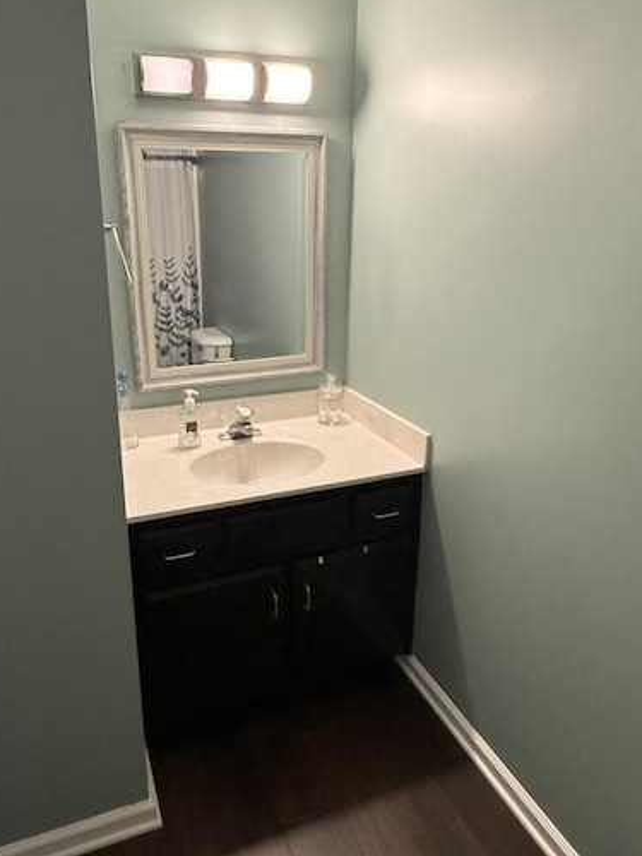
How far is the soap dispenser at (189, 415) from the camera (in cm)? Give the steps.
Edge pixels: (189, 389), (189, 448)
Physical size ≈ 20.4 cm
Size in pixels = 448 − 389 = 59 px
Focal length ≈ 550 px
Distance from the camera = focal length × physical size ÷ size in pixels = 550 × 20.4 ÷ 59 = 190.2 cm
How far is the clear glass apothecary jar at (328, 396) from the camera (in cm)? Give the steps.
Edge pixels: (330, 373), (330, 425)
Physical size ≈ 19.9 cm
Size in pixels = 425 − 373 = 52 px
Distance from the camera = focal length × physical size ÷ size in pixels = 550 × 19.9 ÷ 52 = 210.5 cm
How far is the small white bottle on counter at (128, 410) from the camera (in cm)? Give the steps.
Edge pixels: (121, 370), (130, 449)
Physical size ≈ 27.1 cm
Size in pixels = √((130 − 121)² + (449 − 370)²) = 80 px
Distance from the camera = focal length × physical size ÷ size in pixels = 550 × 27.1 ÷ 80 = 186.3 cm
